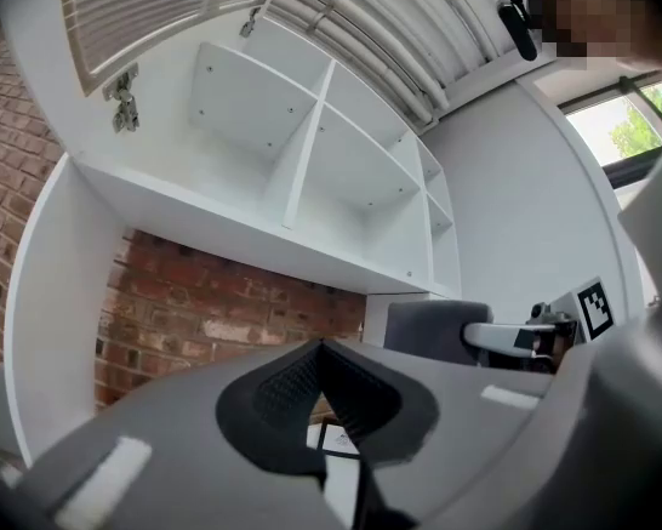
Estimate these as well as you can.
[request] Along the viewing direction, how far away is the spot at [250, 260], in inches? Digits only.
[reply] 14.4
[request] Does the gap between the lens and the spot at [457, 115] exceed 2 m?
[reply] No.
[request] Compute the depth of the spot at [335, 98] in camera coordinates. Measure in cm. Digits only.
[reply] 51.6
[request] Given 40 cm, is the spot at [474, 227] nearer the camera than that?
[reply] No.
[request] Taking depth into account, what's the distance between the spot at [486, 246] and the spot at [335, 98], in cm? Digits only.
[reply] 103.4
